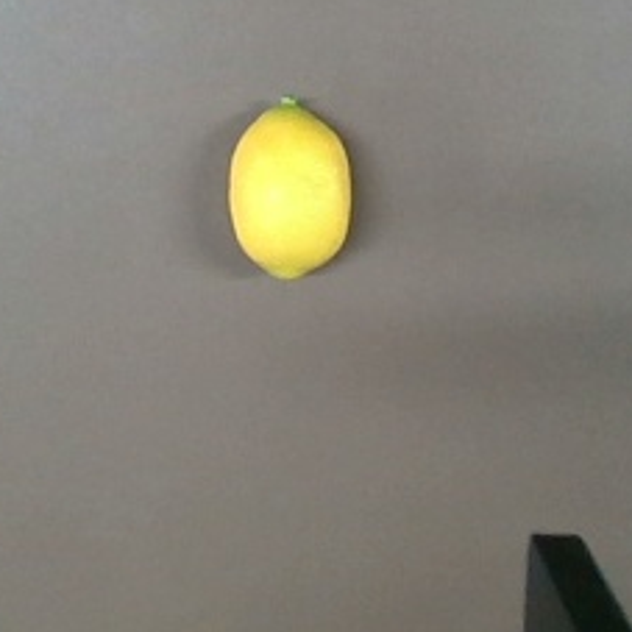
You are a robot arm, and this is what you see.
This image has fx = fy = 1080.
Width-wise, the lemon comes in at 5.9 cm.
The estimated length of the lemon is 9.3 cm.
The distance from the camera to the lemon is 54.1 cm.
